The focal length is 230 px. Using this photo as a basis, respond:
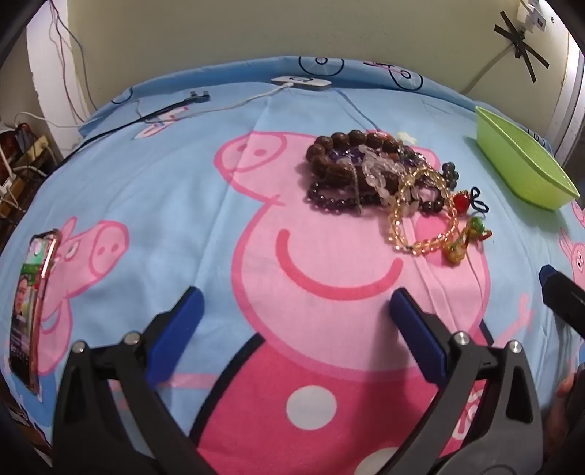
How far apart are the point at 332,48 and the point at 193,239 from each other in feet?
1.31

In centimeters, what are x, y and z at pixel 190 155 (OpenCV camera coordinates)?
(-10.1, -7.4, 19.4)

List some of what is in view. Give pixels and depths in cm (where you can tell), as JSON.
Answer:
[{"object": "green charm", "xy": [477, 225], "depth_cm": 13.0}, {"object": "red charm", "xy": [461, 202], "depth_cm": 14.4}, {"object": "phone", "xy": [31, 307]}, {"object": "white charger puck", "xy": [301, 81], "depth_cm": 31.1}, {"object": "blue cartoon-pig bedsheet", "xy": [164, 175], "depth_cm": 17.6}]

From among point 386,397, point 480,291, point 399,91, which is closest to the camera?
point 386,397

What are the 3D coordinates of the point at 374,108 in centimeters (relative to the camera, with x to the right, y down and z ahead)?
(11.1, -17.1, 26.7)

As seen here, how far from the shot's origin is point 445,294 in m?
0.11

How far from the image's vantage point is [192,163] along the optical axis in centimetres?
18.5

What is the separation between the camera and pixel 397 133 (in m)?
0.22

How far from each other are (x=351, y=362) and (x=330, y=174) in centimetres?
11.9

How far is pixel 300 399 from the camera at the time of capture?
8.2 cm

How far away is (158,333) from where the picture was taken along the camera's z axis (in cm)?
6.9

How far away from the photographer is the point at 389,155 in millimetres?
180

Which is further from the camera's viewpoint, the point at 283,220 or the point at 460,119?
the point at 460,119

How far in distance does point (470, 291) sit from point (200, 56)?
0.52 metres

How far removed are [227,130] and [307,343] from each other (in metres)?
0.22

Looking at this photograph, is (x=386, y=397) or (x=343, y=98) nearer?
(x=386, y=397)

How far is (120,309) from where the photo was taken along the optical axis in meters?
0.10

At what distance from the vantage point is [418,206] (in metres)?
0.15
